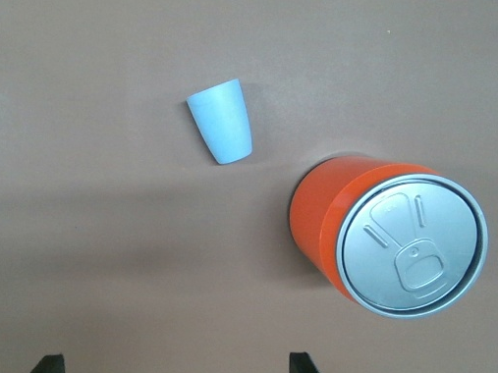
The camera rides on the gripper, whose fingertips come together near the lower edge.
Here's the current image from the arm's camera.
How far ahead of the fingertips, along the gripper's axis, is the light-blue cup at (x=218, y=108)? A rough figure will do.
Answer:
37 cm.
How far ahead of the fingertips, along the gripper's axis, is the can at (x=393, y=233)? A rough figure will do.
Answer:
24 cm.
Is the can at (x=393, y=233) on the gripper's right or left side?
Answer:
Right.
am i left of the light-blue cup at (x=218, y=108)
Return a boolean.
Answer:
True
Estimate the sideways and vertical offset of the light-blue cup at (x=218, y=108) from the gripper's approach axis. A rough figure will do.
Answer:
Right by 4 cm, up by 17 cm.
